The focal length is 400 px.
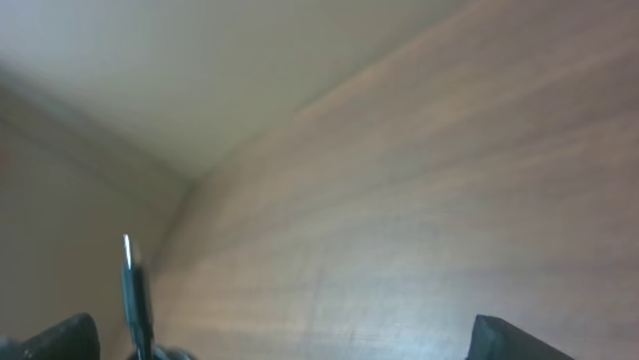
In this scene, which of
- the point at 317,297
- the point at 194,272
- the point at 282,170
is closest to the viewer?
the point at 317,297

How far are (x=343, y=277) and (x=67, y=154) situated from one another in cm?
78.8

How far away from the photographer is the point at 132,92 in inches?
30.78

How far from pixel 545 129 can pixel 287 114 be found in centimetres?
49.2

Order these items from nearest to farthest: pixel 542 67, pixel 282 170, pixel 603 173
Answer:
pixel 603 173 → pixel 542 67 → pixel 282 170

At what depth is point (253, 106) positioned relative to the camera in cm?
73.0

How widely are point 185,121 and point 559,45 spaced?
0.68m

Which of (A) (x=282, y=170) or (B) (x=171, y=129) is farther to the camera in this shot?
(B) (x=171, y=129)

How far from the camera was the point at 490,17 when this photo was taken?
0.42 meters

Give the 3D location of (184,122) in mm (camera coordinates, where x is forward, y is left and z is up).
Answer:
(823, 286, 122)

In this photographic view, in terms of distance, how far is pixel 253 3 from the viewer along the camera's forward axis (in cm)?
54.8

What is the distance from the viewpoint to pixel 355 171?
452mm

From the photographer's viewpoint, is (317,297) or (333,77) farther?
(333,77)

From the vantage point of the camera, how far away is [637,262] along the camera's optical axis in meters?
0.21

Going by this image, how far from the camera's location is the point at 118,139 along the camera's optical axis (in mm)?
933

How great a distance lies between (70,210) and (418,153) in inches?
31.35

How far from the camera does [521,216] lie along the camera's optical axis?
0.27 metres

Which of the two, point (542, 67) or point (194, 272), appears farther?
point (194, 272)

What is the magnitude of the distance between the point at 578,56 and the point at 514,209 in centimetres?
12.9

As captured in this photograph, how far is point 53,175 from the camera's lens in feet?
2.74

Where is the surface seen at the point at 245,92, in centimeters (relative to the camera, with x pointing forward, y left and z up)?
(70.3, 13.3, 15.7)

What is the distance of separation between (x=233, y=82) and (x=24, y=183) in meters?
0.53

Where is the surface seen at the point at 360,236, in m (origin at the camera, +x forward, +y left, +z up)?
(0.384, -0.039, -0.054)
